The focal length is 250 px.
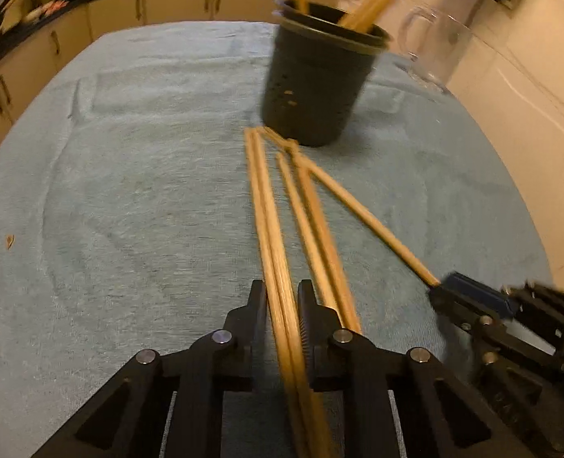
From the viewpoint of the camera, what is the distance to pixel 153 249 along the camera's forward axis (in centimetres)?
13.0

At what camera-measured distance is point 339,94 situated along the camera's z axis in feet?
0.490

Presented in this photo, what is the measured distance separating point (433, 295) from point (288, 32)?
0.190 metres

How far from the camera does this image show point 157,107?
0.187 metres

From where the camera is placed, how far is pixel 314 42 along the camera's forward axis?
115mm

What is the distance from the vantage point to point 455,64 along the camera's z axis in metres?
0.292

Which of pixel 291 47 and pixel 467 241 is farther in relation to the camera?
pixel 467 241

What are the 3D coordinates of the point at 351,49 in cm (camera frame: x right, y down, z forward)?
(4.1, -10.5, 11.5)

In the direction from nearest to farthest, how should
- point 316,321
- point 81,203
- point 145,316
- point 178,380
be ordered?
point 178,380
point 316,321
point 145,316
point 81,203

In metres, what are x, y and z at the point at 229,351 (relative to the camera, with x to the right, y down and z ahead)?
(-0.017, 0.039, 0.073)

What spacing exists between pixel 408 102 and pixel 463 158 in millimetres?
105

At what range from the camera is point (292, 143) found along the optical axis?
0.183m

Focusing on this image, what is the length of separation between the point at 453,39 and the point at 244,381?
493 mm

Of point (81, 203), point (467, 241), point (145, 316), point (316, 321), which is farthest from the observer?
point (467, 241)

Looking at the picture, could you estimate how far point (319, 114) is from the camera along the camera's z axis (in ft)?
0.534

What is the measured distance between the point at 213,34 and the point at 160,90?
0.621ft

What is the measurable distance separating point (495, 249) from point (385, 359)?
21.4 cm

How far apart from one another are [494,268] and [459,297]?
0.104 meters

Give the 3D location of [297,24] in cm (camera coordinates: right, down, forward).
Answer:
(0.9, -11.7, 10.9)

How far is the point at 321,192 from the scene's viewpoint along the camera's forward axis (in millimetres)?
171

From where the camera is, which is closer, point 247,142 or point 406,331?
point 406,331

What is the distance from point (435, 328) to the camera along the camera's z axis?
0.136m

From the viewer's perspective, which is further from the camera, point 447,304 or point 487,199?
point 487,199
